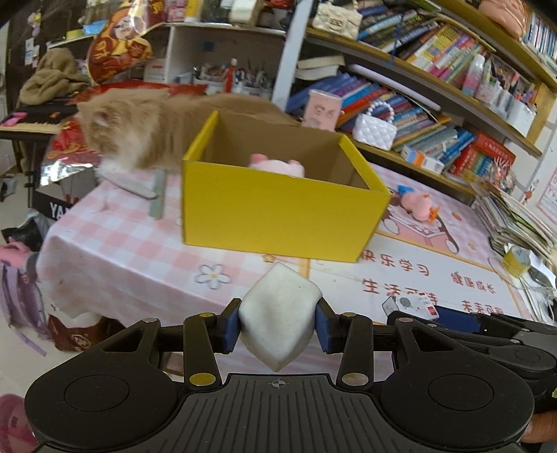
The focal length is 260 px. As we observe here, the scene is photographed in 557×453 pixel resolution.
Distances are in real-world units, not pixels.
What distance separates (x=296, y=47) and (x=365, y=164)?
452 millimetres

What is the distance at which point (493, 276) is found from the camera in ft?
1.41

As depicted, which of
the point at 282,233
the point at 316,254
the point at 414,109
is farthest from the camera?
the point at 414,109

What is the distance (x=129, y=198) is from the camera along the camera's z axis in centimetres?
35.4

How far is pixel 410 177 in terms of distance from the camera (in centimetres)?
74.4

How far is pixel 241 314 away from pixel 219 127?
0.38 meters

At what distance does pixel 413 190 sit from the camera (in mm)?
568

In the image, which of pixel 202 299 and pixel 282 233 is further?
pixel 282 233

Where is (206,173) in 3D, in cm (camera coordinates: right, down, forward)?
(-7.4, -6.7, 24.9)

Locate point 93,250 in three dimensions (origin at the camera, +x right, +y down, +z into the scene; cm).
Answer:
(-23.3, 1.2, 26.5)

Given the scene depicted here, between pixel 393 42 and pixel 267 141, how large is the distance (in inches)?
21.29

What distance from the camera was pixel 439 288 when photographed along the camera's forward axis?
0.36 meters

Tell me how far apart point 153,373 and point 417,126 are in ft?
2.88

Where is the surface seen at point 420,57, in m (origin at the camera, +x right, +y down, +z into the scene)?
(0.417, -0.542, 0.547)

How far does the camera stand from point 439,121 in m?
0.66

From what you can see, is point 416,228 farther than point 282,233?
Yes

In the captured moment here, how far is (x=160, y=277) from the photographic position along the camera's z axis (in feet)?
0.87

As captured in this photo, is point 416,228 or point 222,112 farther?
point 416,228

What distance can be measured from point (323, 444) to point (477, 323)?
20.7 cm

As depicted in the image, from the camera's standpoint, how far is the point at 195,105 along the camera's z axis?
438mm

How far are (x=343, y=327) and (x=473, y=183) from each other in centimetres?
99.8

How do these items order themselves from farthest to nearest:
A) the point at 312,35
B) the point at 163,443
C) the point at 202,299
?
the point at 312,35
the point at 202,299
the point at 163,443

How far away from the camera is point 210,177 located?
0.827 feet
